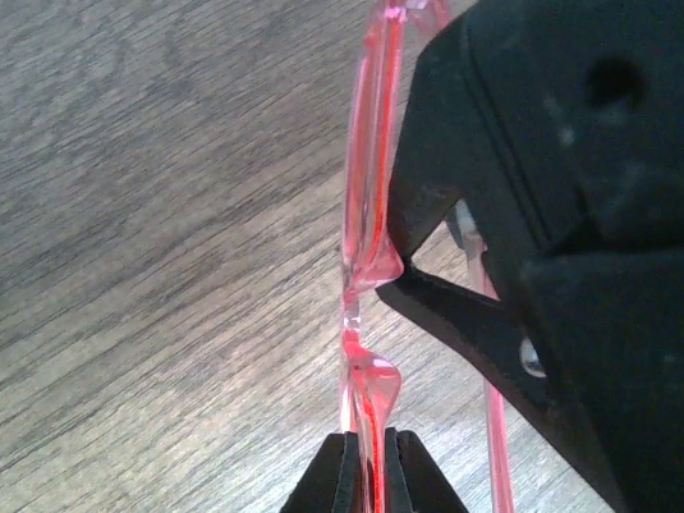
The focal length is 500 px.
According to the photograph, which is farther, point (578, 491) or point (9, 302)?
point (578, 491)

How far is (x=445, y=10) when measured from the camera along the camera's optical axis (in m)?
0.189

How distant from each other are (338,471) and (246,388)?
0.107 metres

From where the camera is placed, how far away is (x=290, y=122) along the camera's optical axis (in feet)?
0.591

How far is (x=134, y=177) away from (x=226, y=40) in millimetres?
57

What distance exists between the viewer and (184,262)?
0.568 feet

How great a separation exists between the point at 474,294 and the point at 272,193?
3.80 inches

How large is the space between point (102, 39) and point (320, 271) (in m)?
0.106

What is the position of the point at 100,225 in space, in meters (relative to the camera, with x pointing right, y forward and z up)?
(-0.080, 0.170, 0.010)

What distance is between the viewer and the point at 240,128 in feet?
0.583

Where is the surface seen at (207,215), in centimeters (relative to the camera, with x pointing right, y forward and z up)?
(-4.6, 17.5, 1.4)

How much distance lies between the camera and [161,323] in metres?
0.171

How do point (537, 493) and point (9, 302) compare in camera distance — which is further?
point (537, 493)

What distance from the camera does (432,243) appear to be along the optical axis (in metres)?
0.185

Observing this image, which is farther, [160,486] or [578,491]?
[578,491]

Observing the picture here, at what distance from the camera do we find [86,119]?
17.1cm

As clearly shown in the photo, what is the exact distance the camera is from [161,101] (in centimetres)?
17.5
